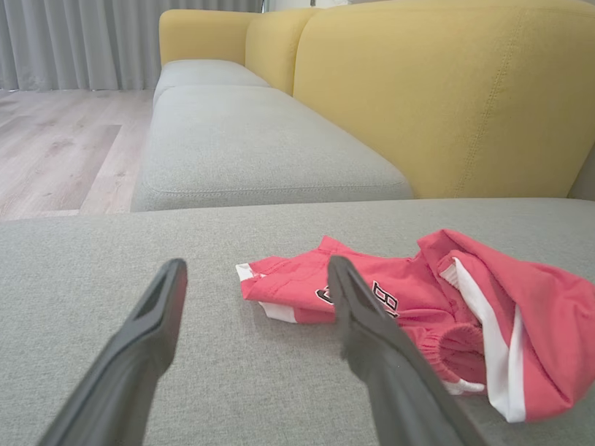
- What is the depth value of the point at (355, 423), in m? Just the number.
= 0.227
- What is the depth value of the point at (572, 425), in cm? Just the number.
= 24.7
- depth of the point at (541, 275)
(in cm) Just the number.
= 26.8
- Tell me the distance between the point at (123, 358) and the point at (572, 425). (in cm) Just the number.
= 30.5
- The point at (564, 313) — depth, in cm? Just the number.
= 25.0
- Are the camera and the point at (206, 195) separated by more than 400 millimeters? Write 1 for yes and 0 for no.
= 1
